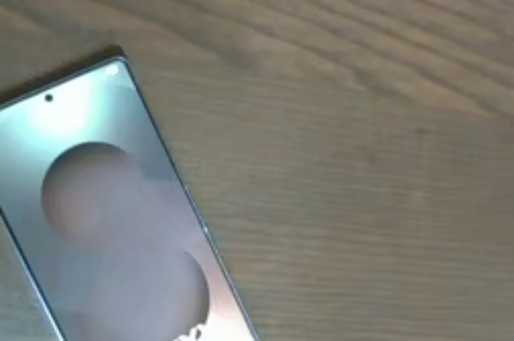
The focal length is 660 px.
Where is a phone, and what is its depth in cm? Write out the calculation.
Position in the image: (108, 230)
Endpoints: (39, 294), (199, 219)
Size in pixels = sqrt((199 - 39)^2 + (294 - 219)^2) = 177 px
Actual size: about 7.6 cm
Distance from the camera = focal length * actual size / size in pixels = 660 * 7.6 / 177 = 28.3 cm
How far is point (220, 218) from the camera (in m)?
0.32
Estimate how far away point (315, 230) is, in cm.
34.6
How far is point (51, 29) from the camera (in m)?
0.30
